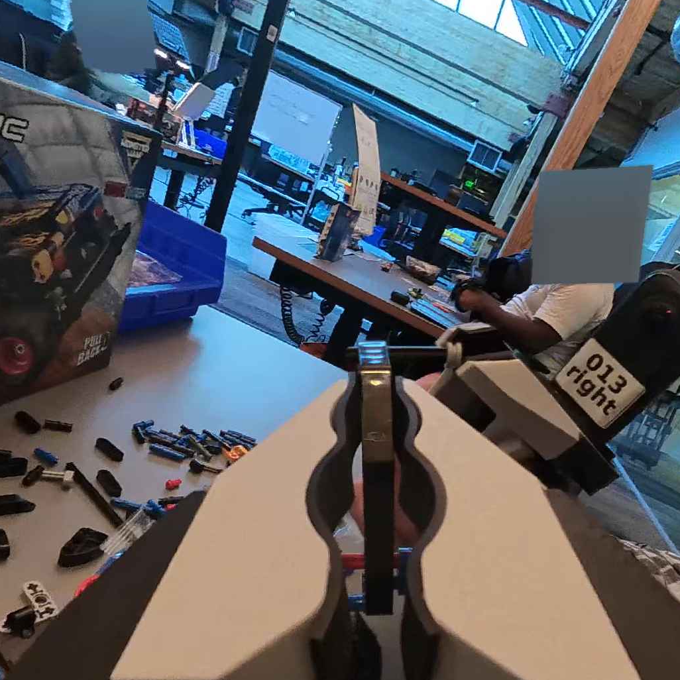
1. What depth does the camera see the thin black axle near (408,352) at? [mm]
155 mm
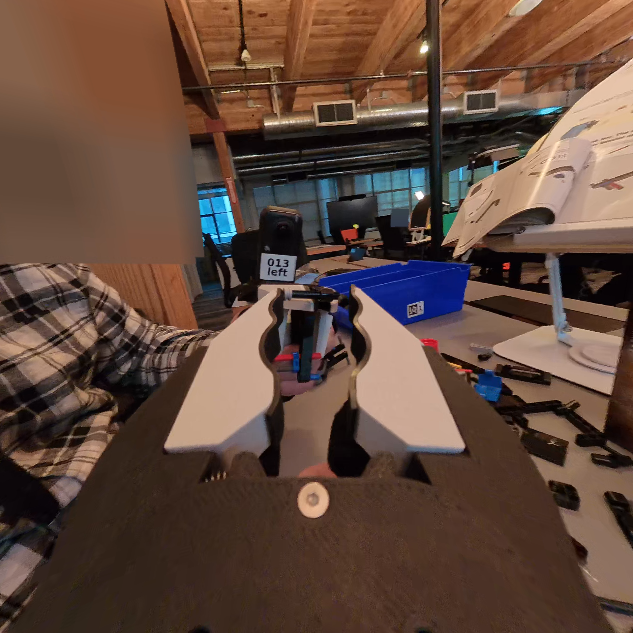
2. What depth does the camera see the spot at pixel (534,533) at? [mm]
49 mm
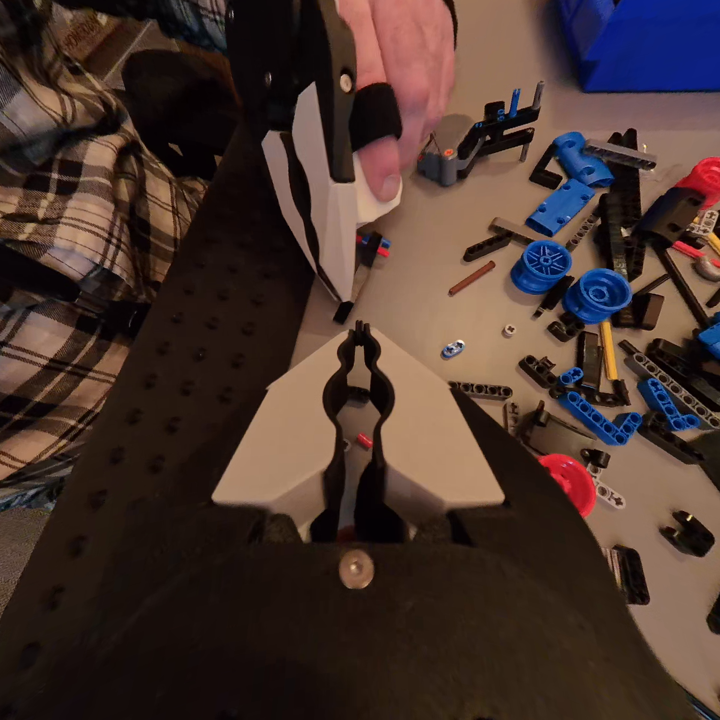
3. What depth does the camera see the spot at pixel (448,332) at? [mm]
205 mm
